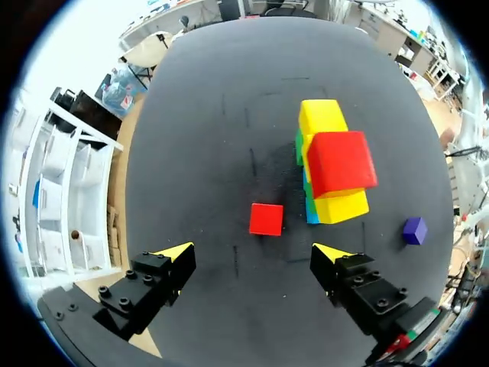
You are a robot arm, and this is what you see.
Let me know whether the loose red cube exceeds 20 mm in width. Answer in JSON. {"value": true}
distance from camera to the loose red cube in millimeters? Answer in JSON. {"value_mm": 153}
